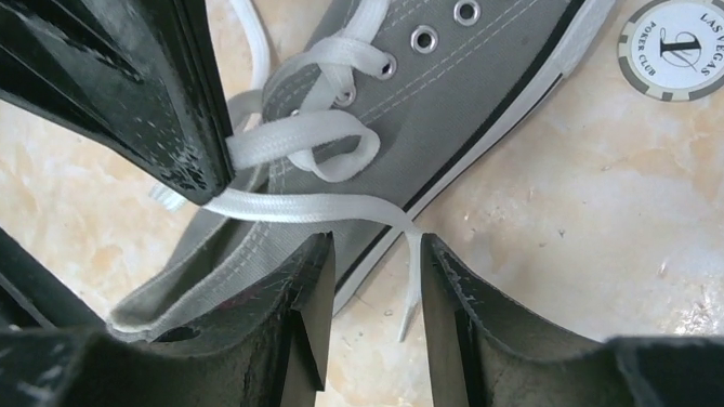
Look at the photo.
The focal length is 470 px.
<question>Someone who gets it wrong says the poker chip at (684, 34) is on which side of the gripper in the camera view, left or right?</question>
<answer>Left</answer>
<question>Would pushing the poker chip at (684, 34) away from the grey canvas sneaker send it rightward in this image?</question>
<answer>Yes</answer>
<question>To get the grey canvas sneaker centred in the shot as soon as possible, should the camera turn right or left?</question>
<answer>Right</answer>
